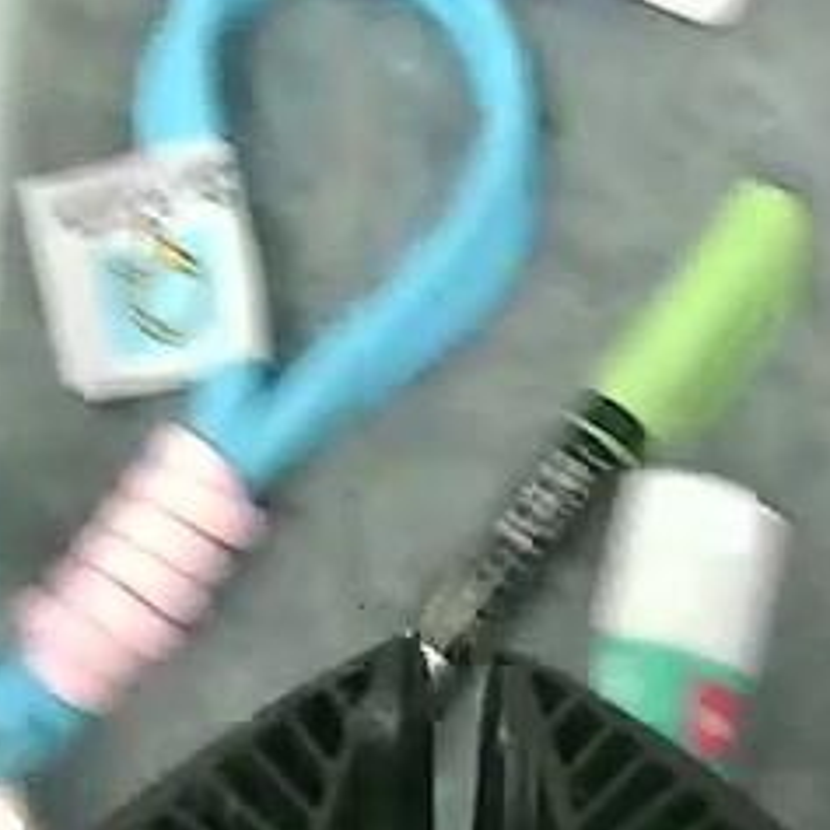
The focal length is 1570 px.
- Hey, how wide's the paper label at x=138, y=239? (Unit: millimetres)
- 28 mm
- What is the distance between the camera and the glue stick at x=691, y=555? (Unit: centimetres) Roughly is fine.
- 20 cm
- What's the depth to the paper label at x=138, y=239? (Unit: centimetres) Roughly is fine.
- 21 cm
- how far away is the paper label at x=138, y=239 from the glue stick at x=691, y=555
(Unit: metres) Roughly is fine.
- 0.09 m
